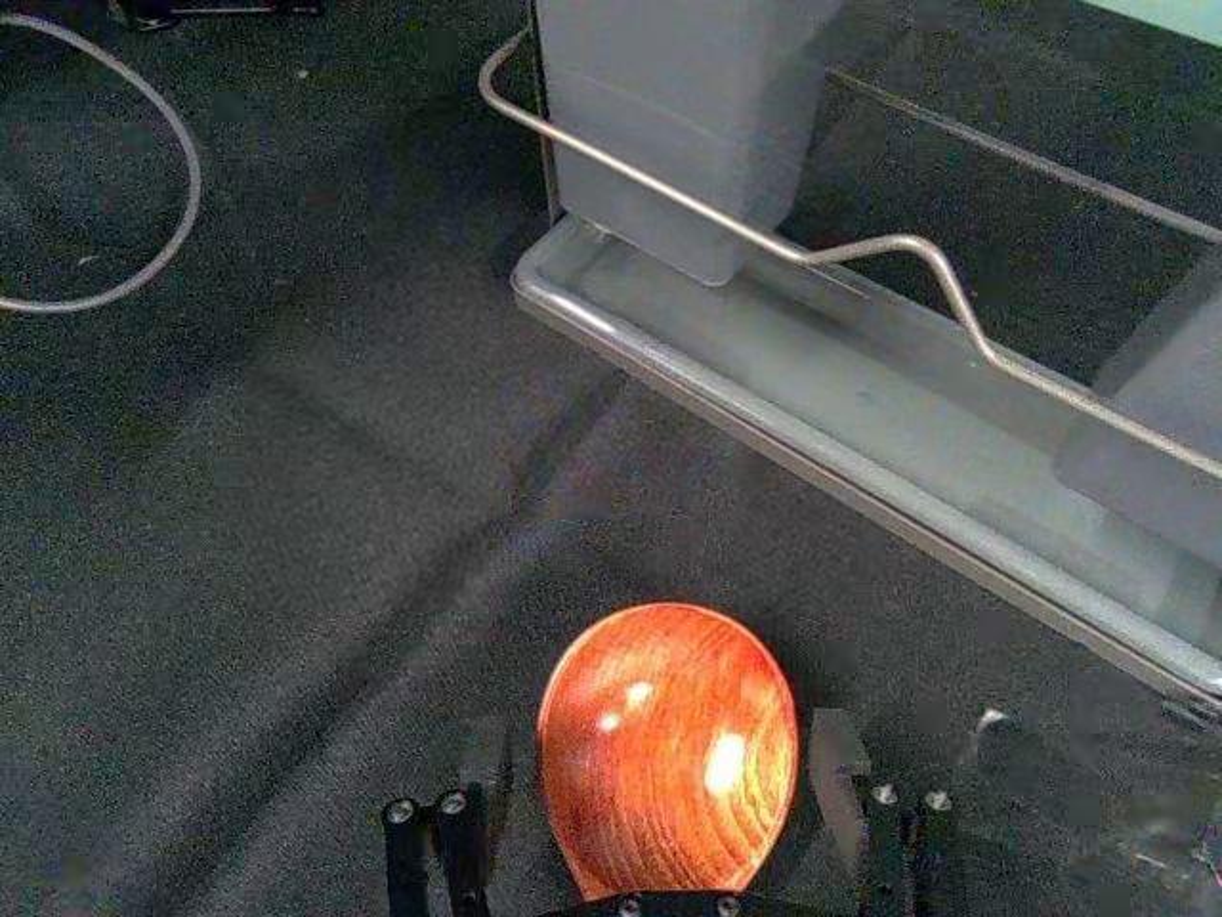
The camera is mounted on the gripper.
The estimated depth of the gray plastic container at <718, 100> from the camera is 160 mm.
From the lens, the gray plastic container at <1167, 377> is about 144 mm away.
